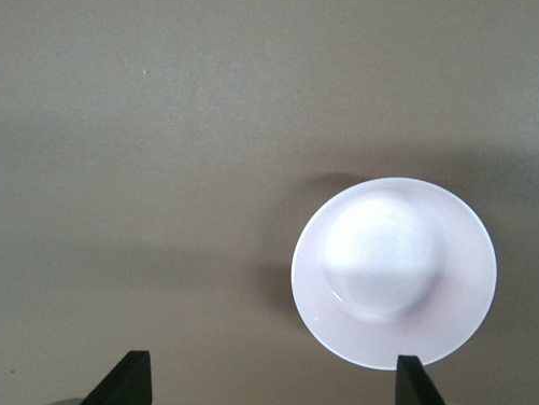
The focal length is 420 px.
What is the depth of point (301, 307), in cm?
25.8
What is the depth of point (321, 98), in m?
0.271
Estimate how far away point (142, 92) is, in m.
0.277
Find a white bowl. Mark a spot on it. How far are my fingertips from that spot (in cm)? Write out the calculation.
Where the fingertips would meet: pixel (274, 378), depth ~ 16.4 cm
White bowl: pixel (396, 270), depth ~ 28.8 cm
Forward = object depth - fingertip depth = 28.8 - 16.4 = 12.4 cm
Right of the fingertips ~ 7.7 cm
Down from the fingertips ~ -2.8 cm
Total distance = sqrt(forward**2 + right**2 + down**2) = sqrt(12.4**2 + 7.7**2 + (-2.8)**2) = 14.9 cm
